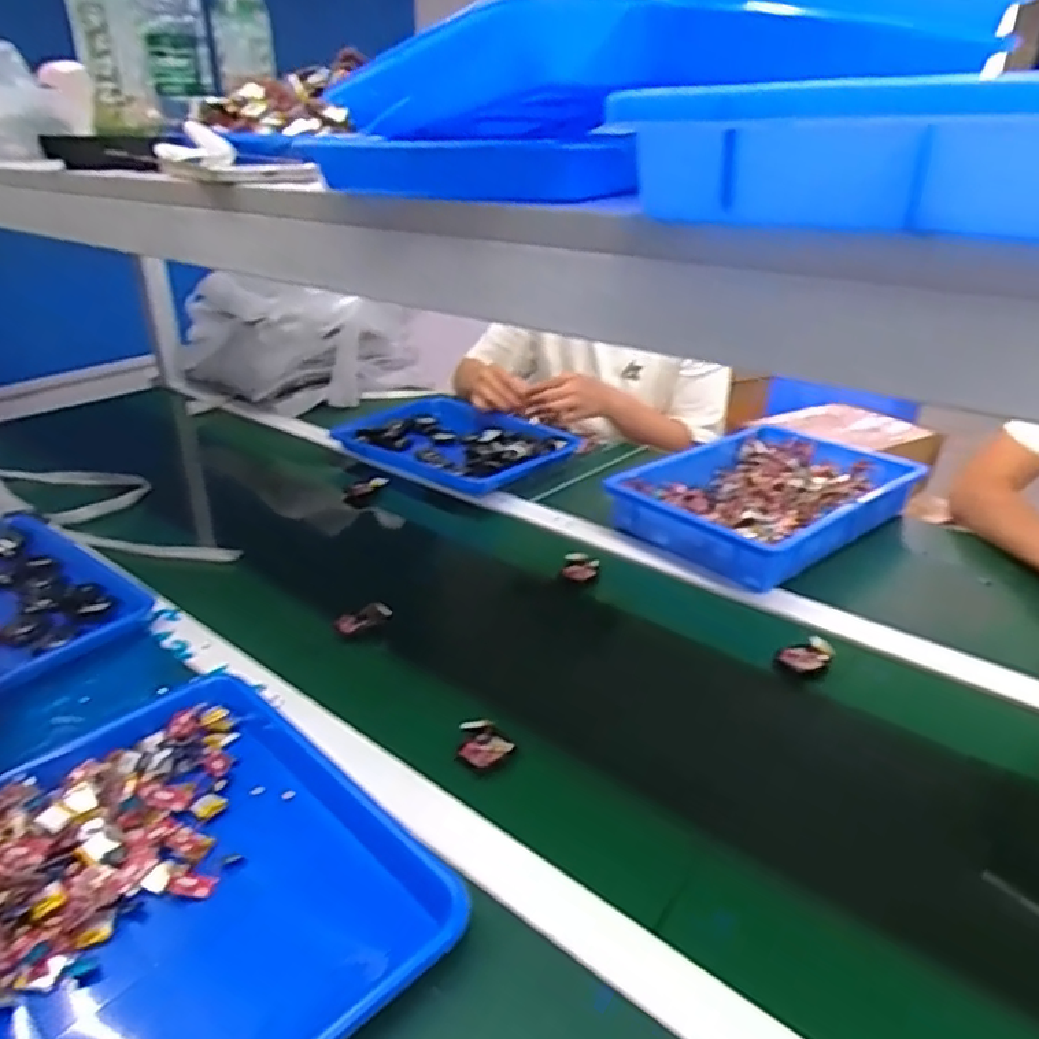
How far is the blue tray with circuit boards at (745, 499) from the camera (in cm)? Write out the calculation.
Edges: (604, 484), (926, 472)
True size ≈ 41.7 cm
Size in pixels = √((926 − 604)² + (484 − 472)²) = 322 px
Focal length ≈ 770 px
Distance = focal length × true size ÷ size in pixels = 770 × 41.7 ÷ 322 = 99.7 cm
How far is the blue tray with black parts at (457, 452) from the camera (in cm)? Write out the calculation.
Edges: (332, 431), (582, 445)
True size ≈ 37.2 cm
Size in pixels = √((582 − 332)² + (445 − 431)²) = 250 px
Distance = focal length × true size ÷ size in pixels = 770 × 37.2 ÷ 250 = 114.6 cm
